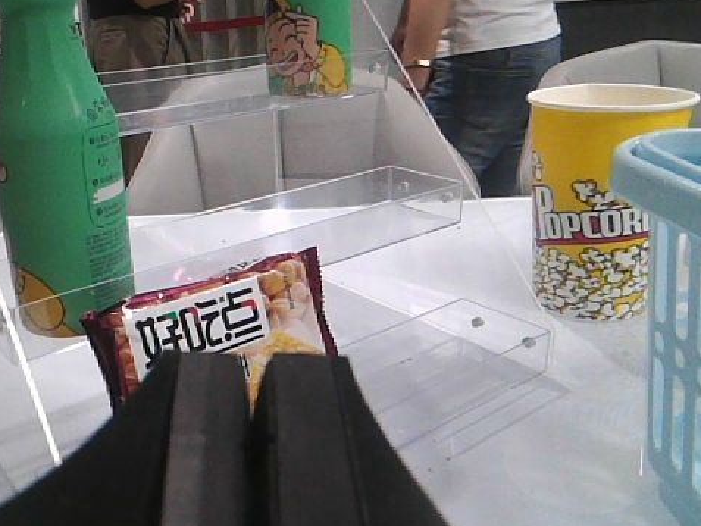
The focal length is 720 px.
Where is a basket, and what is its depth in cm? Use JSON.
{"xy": [667, 171], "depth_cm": 31.7}
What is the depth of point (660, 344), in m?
0.365
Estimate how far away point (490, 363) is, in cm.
53.1
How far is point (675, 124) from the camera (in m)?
0.518
